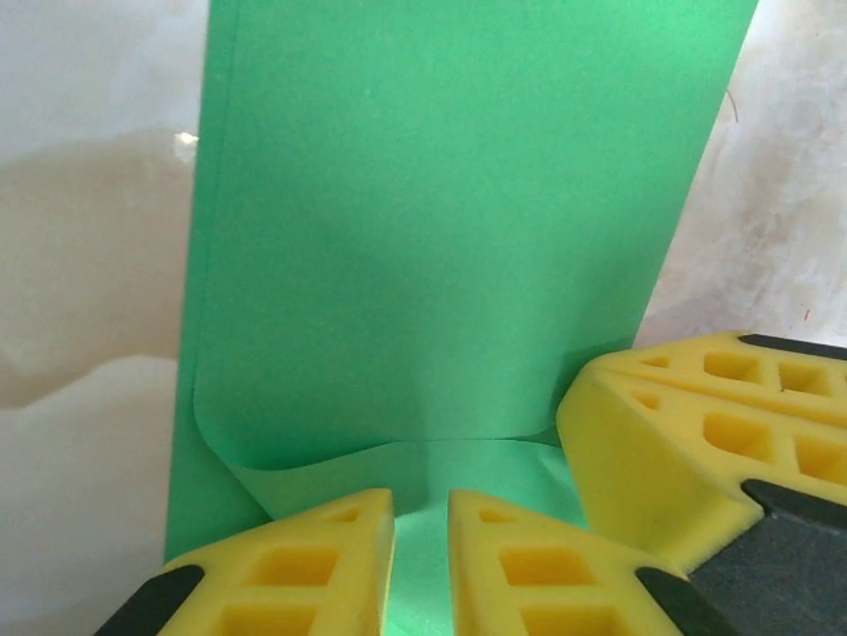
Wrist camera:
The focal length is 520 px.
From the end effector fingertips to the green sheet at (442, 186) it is 6 centimetres.
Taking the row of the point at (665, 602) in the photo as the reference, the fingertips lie above it.
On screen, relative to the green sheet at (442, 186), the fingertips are lower.
